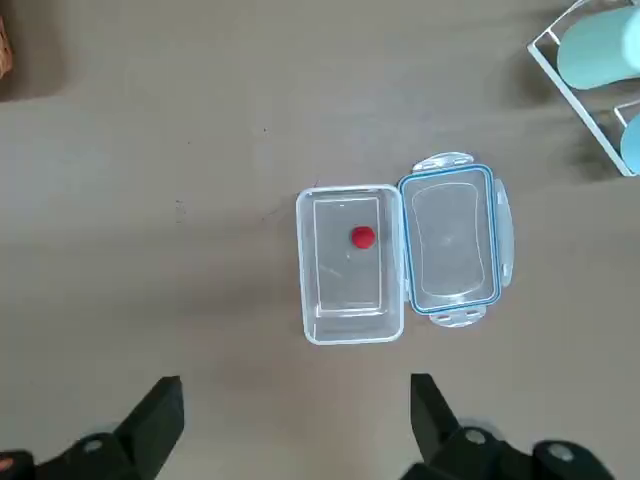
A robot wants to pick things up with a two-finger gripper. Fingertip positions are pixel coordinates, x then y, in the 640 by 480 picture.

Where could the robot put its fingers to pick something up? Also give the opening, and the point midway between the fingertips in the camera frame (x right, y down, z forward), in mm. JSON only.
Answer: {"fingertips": [[387, 258], [407, 257]], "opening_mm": 27, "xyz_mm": [104, 22, 527]}

